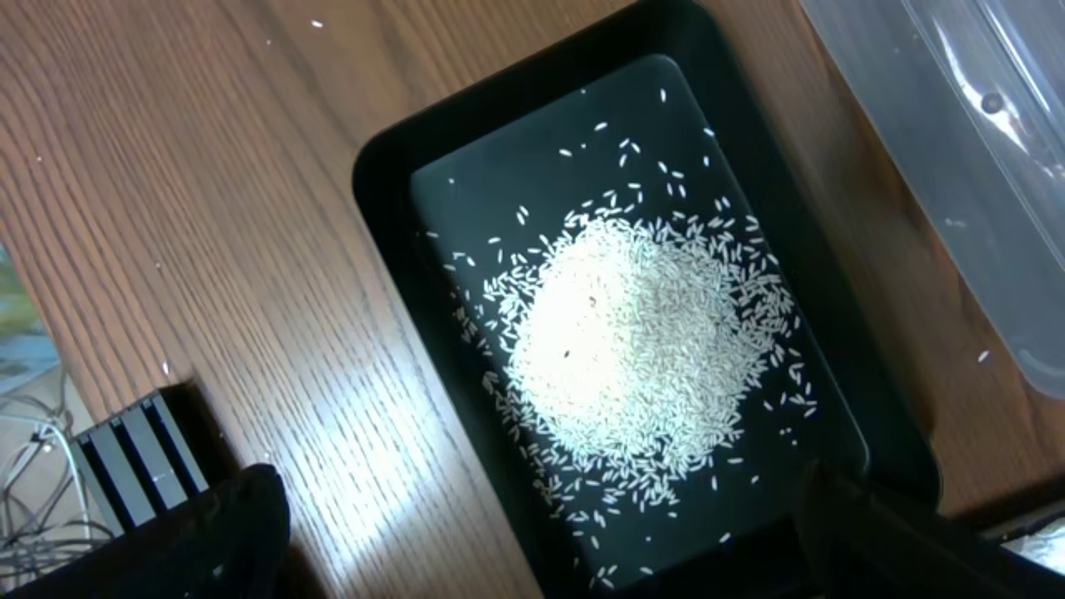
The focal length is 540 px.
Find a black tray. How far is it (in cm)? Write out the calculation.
Pixel: (463, 163)
Endpoints: (464, 424), (825, 245)
Apparent size = √((825 − 464)² + (424 − 245)²) = 403 px
Physical size ≈ 19.9 cm
Distance = focal length × physical size / apparent size = 540 × 19.9 / 403 = 26.7 cm
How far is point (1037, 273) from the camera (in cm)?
27.3
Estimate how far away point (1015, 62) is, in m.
0.272
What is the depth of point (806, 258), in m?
0.266
